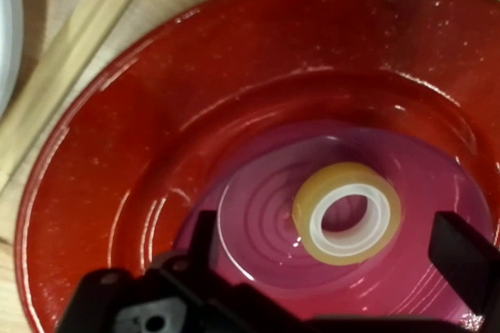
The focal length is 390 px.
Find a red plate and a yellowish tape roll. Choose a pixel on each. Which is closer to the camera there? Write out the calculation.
Red plate: at (429, 66), depth ≈ 15.0 cm
Yellowish tape roll: at (341, 247), depth ≈ 17.9 cm
Depths: 15.0 < 17.9
Answer: red plate
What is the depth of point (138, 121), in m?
0.14
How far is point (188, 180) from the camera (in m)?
0.16
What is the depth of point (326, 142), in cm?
16.4
